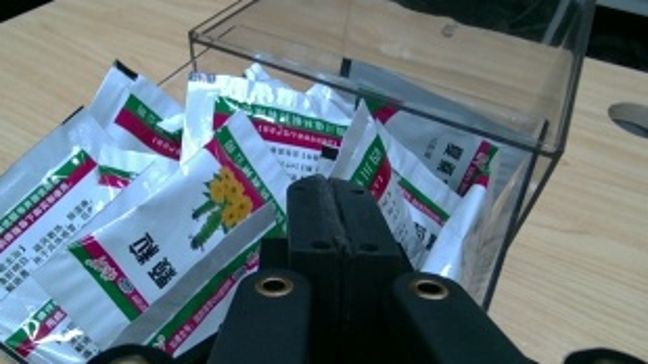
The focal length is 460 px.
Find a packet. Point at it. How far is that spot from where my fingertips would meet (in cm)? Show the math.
Where the fingertips would meet: pixel (323, 227), depth: about 11.2 cm
Packet: pixel (124, 264), depth: about 12.4 cm
Forward = object depth - fingertip depth = 12.4 - 11.2 = 1.2 cm
Right of the fingertips: about -5.3 cm
Down from the fingertips: about 1.1 cm
Distance = sqrt(forward^2 + right^2 + down^2) = sqrt(1.2^2 + (-5.3)^2 + 1.1^2) = 5.5 cm
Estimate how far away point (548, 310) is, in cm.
23.4
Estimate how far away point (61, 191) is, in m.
0.148
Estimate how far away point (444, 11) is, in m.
0.313
